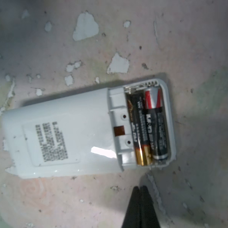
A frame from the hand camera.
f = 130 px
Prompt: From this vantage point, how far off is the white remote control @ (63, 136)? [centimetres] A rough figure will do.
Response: 10 cm

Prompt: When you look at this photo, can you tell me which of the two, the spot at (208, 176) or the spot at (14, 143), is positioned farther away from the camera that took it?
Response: the spot at (14, 143)

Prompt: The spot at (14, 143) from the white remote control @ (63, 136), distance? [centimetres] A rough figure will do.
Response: 4 cm

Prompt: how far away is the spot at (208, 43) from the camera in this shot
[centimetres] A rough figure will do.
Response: 7 cm

